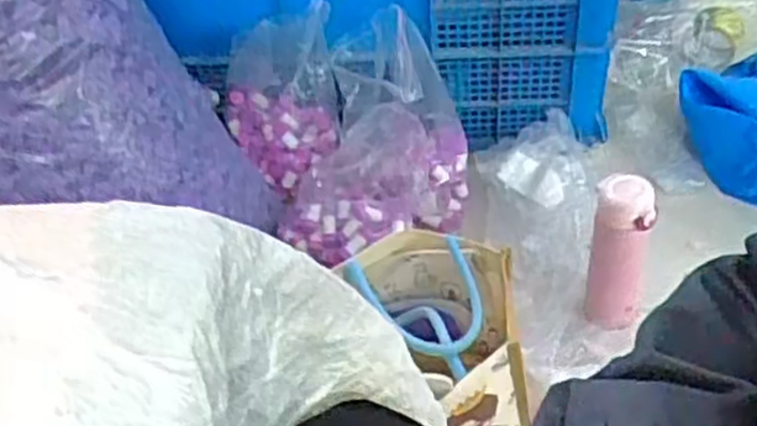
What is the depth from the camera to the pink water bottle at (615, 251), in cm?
101.6
